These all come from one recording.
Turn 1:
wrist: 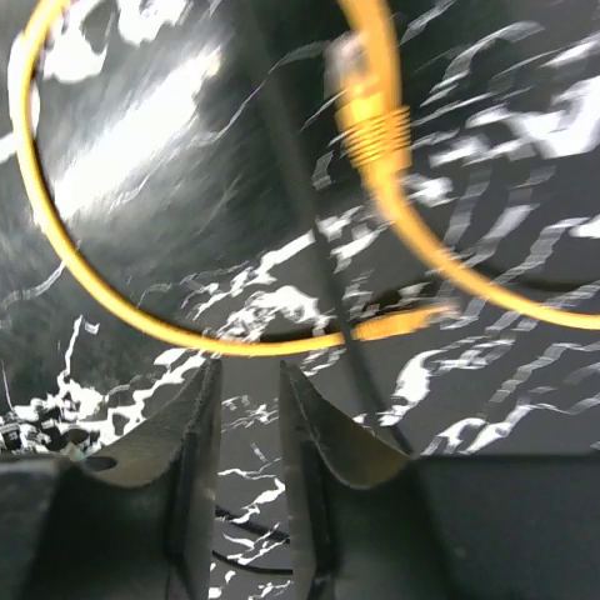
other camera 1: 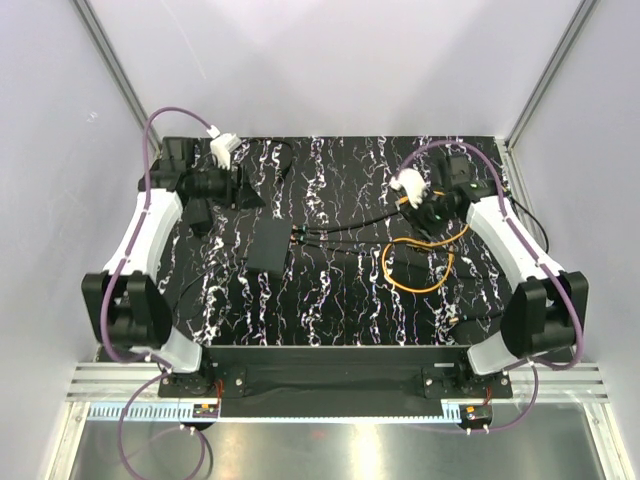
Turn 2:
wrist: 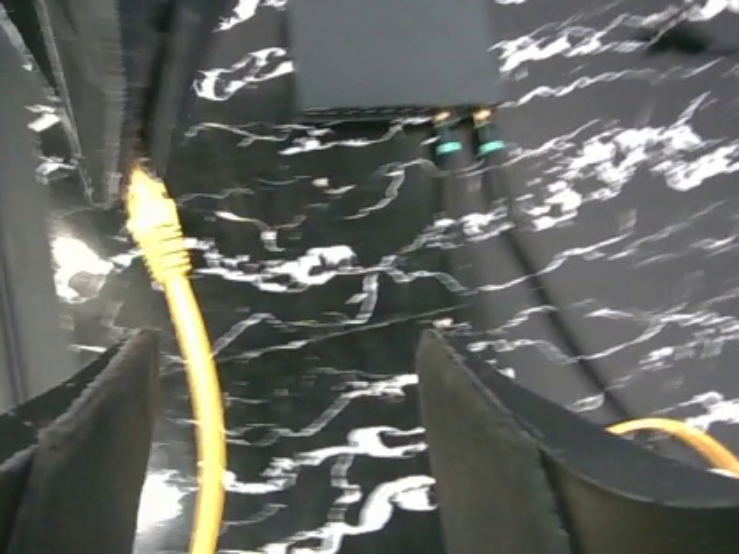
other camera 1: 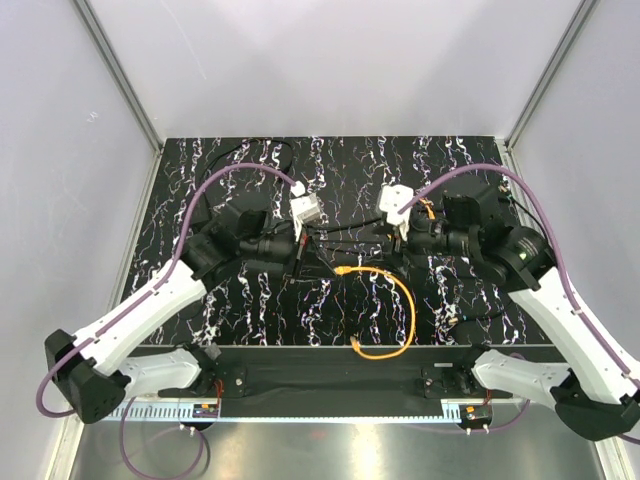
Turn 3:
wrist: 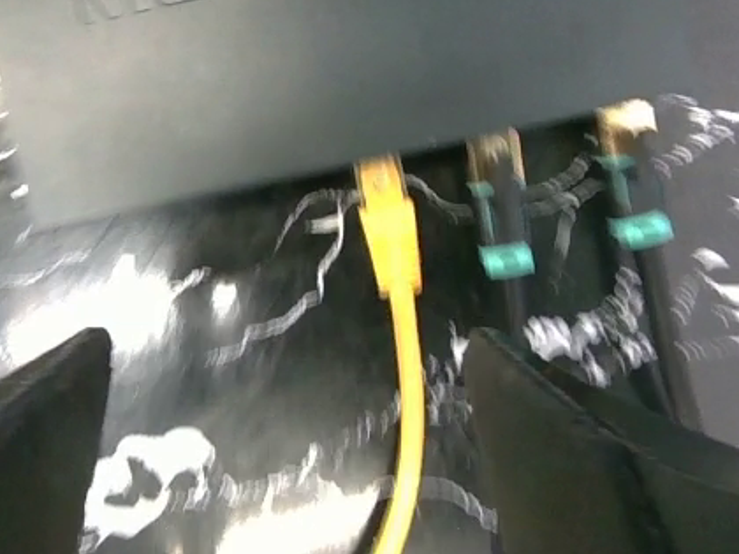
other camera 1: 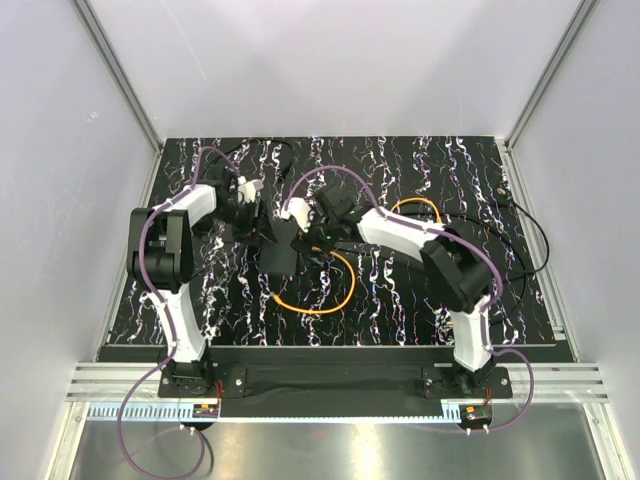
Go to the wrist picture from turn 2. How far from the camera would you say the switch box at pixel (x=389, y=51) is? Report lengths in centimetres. 52.5
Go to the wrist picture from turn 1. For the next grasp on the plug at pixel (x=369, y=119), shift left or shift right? right
